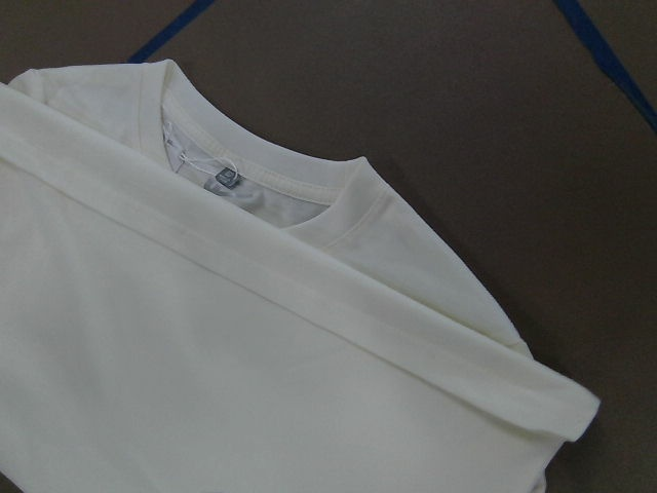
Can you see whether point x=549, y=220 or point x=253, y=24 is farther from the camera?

point x=253, y=24

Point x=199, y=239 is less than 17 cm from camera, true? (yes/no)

no

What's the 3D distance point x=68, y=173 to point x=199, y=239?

12.2 cm

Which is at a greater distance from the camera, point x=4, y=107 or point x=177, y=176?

point x=4, y=107

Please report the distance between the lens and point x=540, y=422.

25.7 cm

